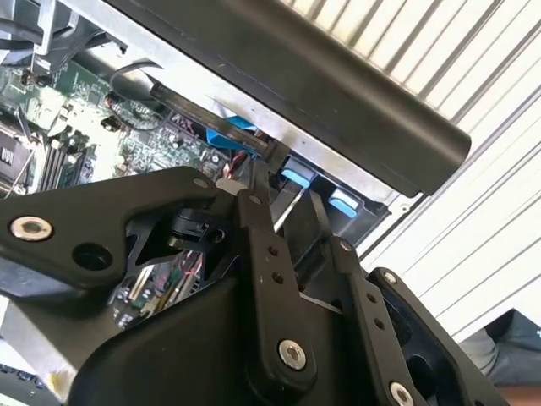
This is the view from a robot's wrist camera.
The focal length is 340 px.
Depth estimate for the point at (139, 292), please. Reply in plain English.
It's about 0.442 m away.

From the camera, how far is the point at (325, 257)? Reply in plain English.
It's about 0.116 m away.

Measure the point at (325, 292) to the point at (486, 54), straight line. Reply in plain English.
About 0.284 m.

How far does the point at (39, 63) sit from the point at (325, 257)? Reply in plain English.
approx 0.176 m

